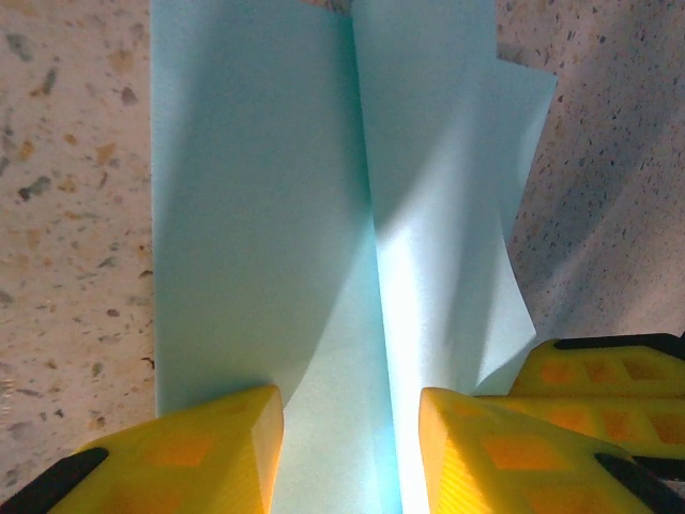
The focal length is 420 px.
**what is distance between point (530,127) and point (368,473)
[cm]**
It comes to 11.1 centimetres.

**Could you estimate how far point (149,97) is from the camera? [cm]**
About 6.0 centimetres.

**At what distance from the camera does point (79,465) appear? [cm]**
Somewhere near 6.1 centimetres.

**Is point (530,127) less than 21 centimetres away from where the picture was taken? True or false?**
true

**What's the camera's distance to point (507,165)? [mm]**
That's 120 millimetres.

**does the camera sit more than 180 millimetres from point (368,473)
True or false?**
false

